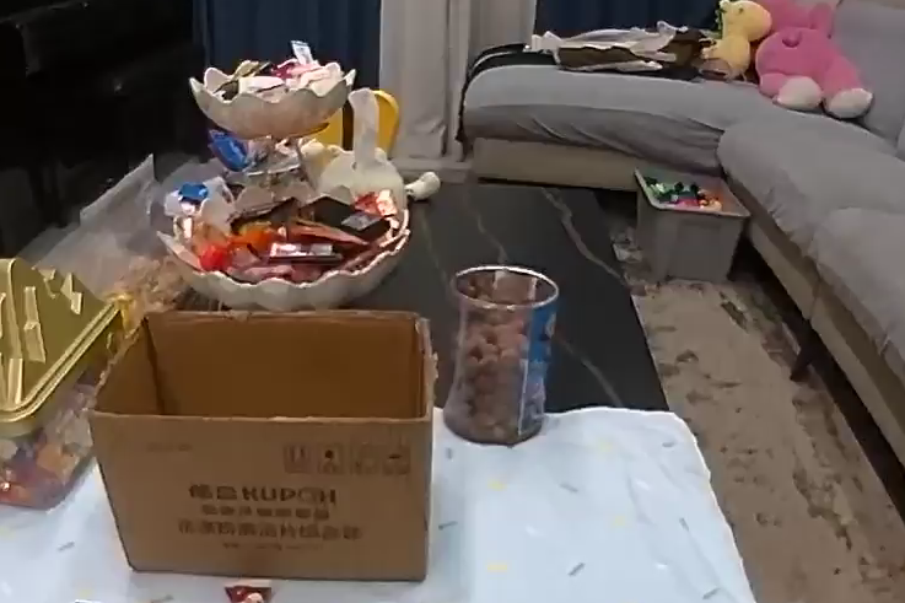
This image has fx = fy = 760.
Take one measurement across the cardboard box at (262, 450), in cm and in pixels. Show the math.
Physical size ≈ 20.6 cm
Edge pixels: (262, 313), (262, 576)
Size in the image = 576 - 313 = 263 px
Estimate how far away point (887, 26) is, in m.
2.028
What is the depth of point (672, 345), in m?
1.669
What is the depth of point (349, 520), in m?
0.516
